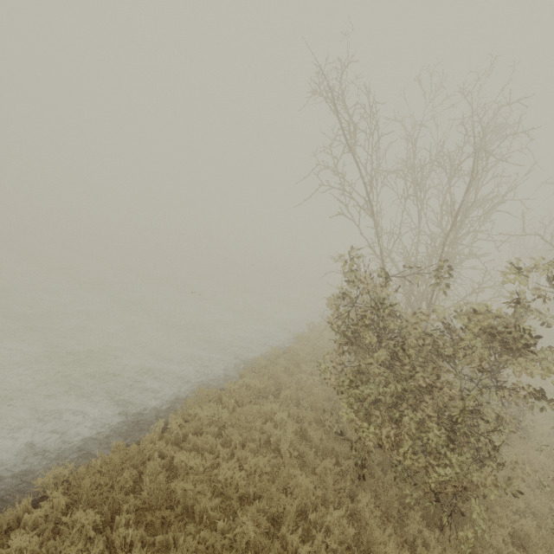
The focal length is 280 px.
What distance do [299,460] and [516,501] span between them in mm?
5375

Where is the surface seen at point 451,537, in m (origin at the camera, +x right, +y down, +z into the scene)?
(3.34, 4.98, 5.30)

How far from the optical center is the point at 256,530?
5246 millimetres

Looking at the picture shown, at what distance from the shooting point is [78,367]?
10.6 m

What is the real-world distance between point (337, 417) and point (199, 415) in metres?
4.39

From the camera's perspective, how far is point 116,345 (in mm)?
12648

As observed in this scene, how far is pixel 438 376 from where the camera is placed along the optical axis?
5457mm

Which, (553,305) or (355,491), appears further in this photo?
(553,305)

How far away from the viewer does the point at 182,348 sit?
1321cm

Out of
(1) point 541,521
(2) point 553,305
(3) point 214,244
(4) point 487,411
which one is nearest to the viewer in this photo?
(4) point 487,411

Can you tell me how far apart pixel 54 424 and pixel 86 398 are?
4.05ft

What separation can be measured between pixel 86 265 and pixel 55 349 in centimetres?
1775

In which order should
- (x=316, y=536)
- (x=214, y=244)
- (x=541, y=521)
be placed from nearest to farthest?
(x=316, y=536) < (x=541, y=521) < (x=214, y=244)

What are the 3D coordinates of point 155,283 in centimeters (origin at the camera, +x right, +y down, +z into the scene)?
(-1065, 57, 2427)

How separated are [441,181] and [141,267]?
90.6 ft

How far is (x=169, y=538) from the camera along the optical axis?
501 centimetres

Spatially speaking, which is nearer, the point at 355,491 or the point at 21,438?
the point at 355,491

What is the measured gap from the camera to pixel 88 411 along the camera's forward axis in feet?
26.7

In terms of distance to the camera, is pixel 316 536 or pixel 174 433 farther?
pixel 174 433

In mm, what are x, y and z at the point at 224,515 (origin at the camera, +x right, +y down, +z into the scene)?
(-1070, 4873, 5660)

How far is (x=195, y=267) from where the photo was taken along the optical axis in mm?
33844
